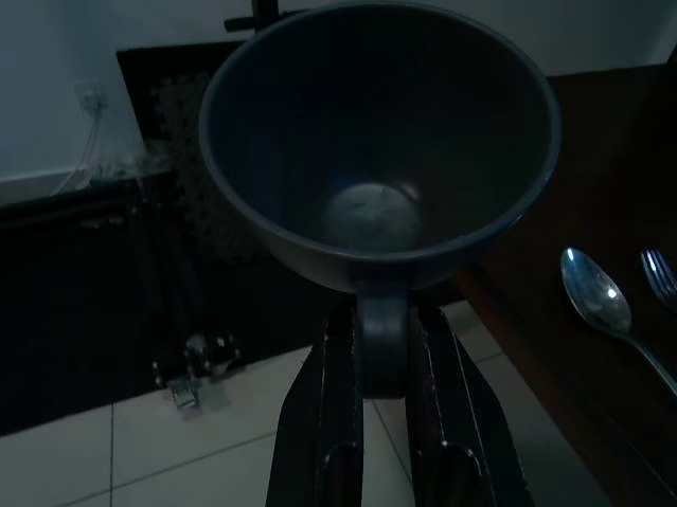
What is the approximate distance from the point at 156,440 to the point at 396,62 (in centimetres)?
89.4

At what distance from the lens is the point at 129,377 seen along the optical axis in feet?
2.98

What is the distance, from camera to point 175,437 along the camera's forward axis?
83.9 centimetres

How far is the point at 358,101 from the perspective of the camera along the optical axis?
14.9cm

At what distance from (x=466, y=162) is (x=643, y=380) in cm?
23.2

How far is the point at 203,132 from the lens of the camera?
101mm

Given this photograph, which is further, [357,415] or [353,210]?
[353,210]

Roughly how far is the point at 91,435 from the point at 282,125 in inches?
36.13

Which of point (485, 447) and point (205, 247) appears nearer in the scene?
point (485, 447)

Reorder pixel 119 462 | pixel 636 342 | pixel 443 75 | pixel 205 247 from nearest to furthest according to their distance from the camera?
pixel 443 75 < pixel 636 342 < pixel 119 462 < pixel 205 247

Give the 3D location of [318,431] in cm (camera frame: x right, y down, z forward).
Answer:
(-0.3, 2.9, 7.0)

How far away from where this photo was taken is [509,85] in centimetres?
11.4

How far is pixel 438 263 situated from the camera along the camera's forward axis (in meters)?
0.09

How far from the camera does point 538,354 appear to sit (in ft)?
1.00

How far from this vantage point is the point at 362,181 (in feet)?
0.55

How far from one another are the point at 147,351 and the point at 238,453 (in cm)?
30.9

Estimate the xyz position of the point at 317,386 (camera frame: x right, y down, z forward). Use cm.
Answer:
(-0.4, 2.4, 7.9)

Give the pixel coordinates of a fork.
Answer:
(662, 278)
